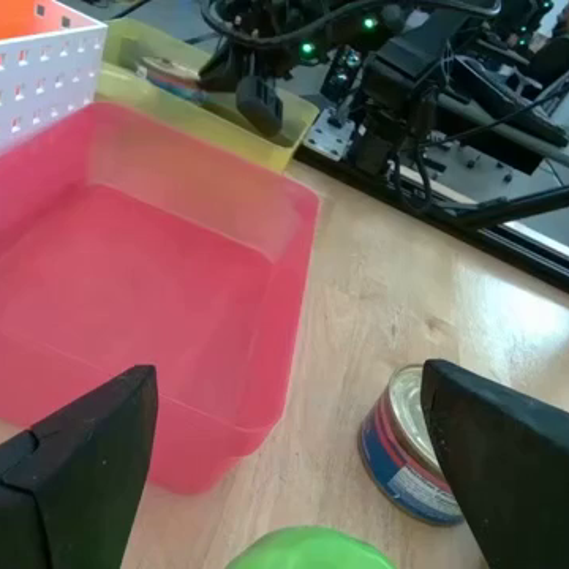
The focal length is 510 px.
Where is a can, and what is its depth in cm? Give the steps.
Pixel: (395, 443)
Edges: (385, 389), (420, 518)
Span in pixels = sqrt((420 - 385)^2 + (518 - 389)^2) = 134 px
True span ≈ 7.1 cm
Depth = focal length * true span / span in pixels = 510 * 7.1 / 134 = 27.0 cm
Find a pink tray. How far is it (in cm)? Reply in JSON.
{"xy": [106, 258], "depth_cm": 35.7}
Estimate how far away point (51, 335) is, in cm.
28.8
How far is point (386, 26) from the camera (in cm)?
46.5
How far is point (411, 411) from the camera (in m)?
0.281
